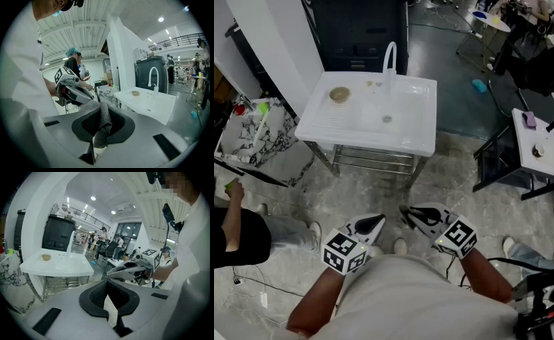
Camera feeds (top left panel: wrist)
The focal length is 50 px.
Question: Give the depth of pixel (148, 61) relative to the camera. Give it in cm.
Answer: 65.5 cm.

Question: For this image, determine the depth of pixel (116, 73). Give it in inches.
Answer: 69.6 in.

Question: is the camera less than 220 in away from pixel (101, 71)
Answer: Yes.

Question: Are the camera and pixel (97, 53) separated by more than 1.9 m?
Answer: Yes.

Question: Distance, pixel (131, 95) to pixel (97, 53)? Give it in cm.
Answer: 320.7 cm.

